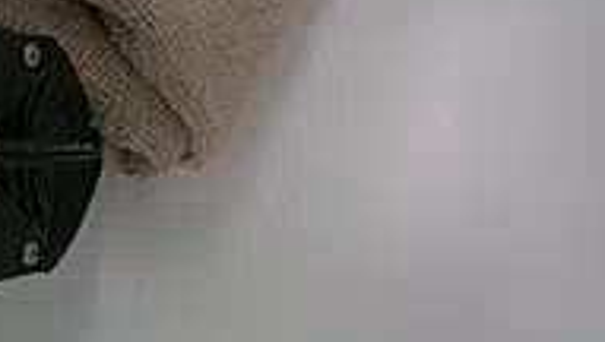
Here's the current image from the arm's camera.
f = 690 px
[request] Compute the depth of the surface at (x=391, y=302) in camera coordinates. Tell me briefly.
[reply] Maybe 25.1 centimeters.
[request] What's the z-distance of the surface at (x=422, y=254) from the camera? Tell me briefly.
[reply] Roughly 26.4 centimeters.
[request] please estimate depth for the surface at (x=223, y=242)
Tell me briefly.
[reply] 22.7 centimeters.
